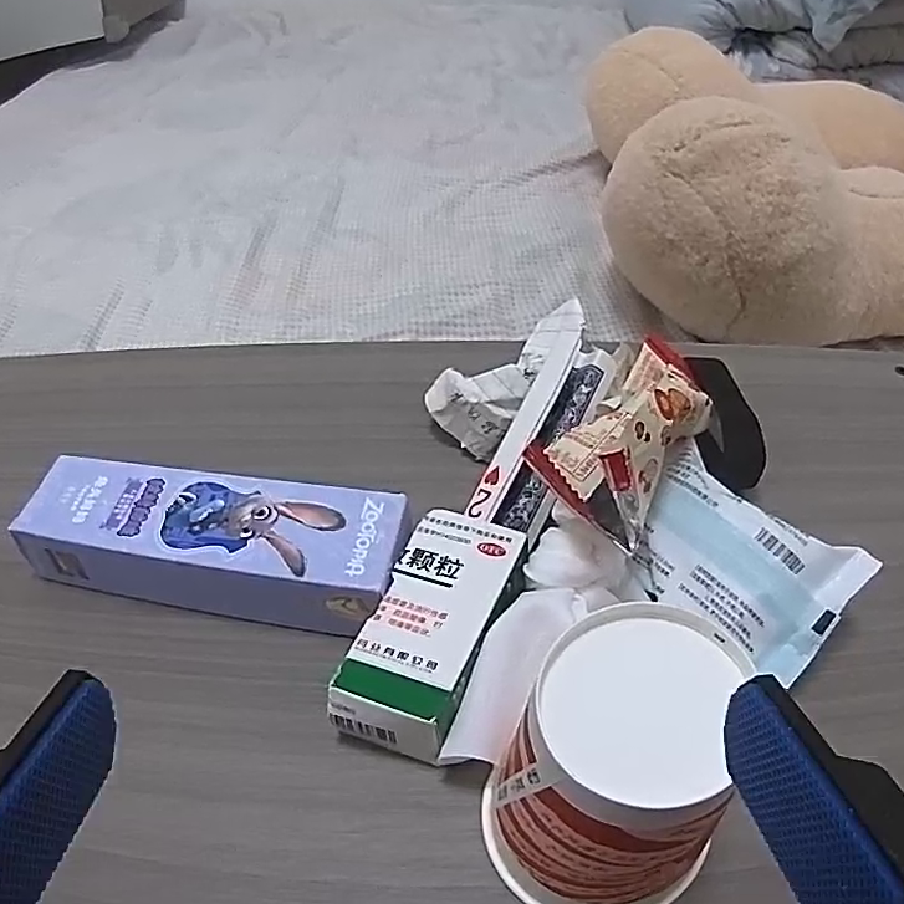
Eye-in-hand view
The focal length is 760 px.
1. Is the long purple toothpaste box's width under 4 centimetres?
nope
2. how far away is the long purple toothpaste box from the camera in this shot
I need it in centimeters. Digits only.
25.3
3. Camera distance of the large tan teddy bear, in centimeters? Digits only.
42.3
